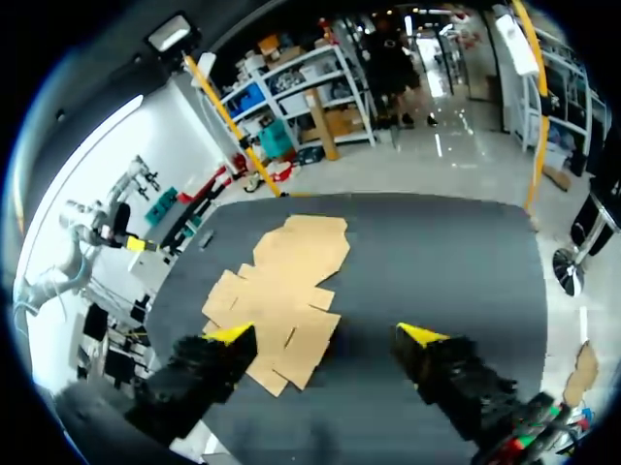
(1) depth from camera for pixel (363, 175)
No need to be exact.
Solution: About 1.9 m.
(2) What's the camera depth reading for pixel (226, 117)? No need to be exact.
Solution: About 0.9 m.
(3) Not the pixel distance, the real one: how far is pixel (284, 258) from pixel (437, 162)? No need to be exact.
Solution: That's roughly 1.9 m.
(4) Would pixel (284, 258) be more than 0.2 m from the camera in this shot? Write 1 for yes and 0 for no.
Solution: 1
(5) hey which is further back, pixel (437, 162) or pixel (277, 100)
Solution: Probably pixel (277, 100).
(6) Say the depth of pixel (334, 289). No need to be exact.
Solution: It's 0.4 m away.
